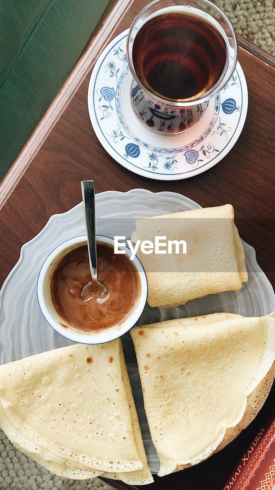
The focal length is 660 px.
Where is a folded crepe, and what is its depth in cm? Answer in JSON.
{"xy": [200, 256], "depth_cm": 53.4}
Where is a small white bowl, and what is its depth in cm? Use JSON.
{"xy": [60, 321], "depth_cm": 51.0}
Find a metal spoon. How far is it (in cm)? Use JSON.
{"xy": [91, 241], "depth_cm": 50.1}
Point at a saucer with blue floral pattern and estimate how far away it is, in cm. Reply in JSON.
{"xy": [152, 142], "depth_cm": 53.9}
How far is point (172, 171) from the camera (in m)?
0.54
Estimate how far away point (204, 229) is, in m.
0.53
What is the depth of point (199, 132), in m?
0.54
